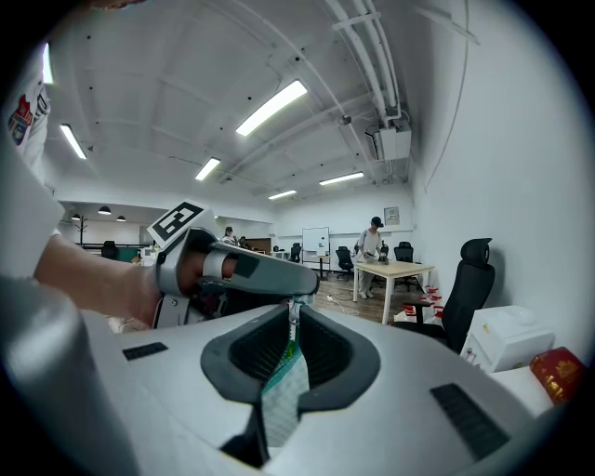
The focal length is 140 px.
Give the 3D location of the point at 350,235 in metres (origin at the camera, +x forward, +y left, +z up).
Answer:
(4.830, -1.993, 0.035)

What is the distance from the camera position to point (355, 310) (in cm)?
217.1

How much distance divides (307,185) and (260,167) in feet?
6.059

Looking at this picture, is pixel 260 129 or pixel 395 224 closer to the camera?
pixel 260 129

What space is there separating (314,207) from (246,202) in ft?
9.475

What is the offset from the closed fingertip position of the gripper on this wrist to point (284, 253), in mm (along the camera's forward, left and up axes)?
(6194, 471, -706)

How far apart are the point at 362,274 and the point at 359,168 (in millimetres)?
3104

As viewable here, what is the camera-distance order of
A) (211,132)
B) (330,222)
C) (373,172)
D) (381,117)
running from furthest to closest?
(330,222), (373,172), (211,132), (381,117)

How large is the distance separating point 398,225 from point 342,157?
2.700 metres

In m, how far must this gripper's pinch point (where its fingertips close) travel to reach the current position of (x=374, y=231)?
3.041

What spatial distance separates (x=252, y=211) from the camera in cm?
597.3

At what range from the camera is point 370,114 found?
5.771ft

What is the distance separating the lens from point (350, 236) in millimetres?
4807

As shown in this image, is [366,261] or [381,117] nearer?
[381,117]

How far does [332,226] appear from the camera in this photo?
16.995 ft

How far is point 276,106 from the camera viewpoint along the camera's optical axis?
4.521ft

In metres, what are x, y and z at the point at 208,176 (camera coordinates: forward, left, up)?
(4.370, 3.094, 2.185)

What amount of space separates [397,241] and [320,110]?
4157 millimetres

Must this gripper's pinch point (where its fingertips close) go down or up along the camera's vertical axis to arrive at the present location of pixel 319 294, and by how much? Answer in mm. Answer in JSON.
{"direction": "down", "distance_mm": 1288}

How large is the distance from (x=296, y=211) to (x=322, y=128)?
157.26 inches

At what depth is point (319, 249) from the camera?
14.415 feet

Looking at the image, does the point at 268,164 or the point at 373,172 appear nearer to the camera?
the point at 373,172

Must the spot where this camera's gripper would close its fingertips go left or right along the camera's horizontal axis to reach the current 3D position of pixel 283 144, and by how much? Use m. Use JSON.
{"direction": "left", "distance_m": 0.257}

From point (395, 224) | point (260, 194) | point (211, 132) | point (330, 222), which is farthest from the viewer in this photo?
point (260, 194)

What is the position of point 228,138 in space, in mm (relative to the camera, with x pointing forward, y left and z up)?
(2893, 1654, 2443)

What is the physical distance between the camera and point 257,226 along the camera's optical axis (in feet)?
22.152

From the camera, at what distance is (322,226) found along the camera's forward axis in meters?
5.434
